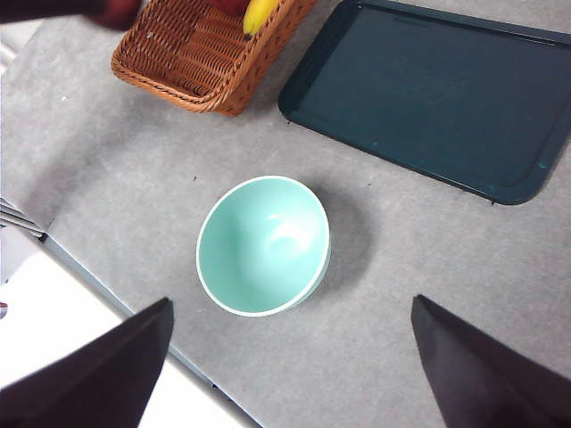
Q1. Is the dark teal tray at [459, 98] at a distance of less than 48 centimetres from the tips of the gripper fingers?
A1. Yes.

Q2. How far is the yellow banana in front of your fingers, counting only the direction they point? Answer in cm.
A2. 37.4 centimetres.

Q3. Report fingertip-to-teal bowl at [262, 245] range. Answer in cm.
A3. 26.6 centimetres.

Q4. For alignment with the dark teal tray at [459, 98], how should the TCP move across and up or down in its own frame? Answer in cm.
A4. Right 15.1 centimetres, up 3.6 centimetres.

